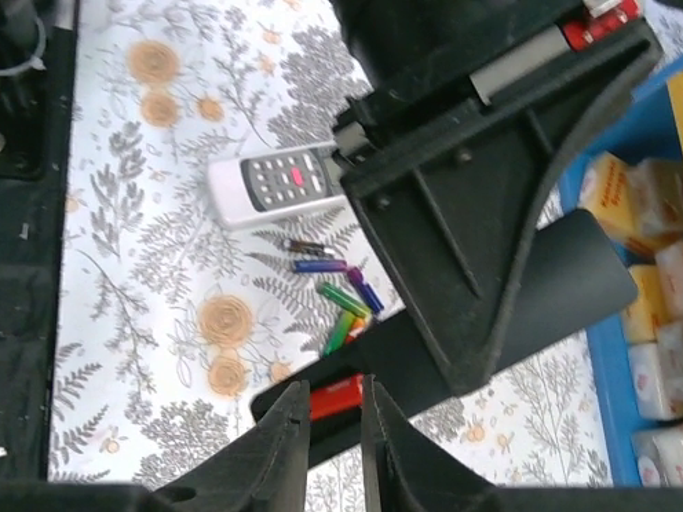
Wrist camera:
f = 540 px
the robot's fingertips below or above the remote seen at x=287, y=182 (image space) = below
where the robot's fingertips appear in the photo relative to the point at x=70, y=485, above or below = above
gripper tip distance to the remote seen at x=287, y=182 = 31 cm
